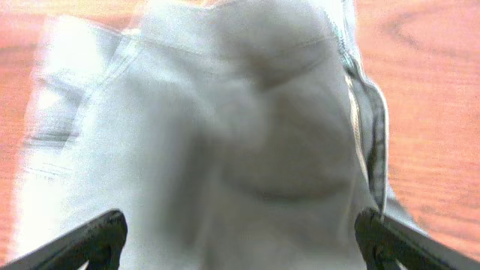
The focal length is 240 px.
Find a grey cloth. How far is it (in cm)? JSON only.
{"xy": [200, 112], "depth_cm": 22.9}
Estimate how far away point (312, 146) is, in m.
0.206
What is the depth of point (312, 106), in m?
0.215
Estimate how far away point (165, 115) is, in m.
0.231
